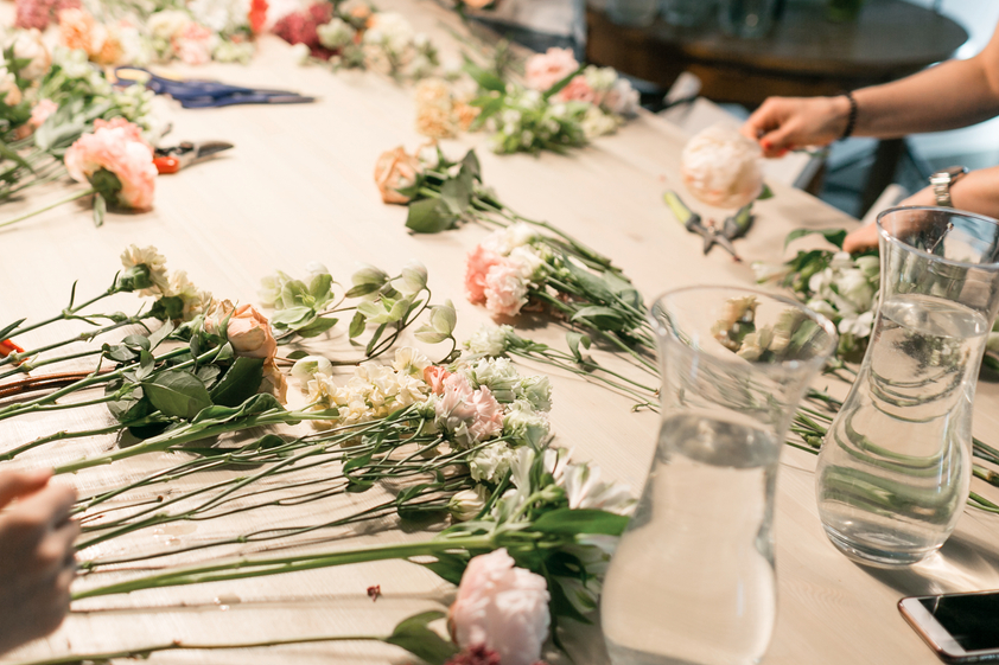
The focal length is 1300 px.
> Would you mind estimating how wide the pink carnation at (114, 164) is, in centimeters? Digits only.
8.9
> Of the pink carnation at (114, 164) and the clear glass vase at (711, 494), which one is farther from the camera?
pink carnation
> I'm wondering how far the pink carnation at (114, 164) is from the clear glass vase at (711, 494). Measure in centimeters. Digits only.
71.6
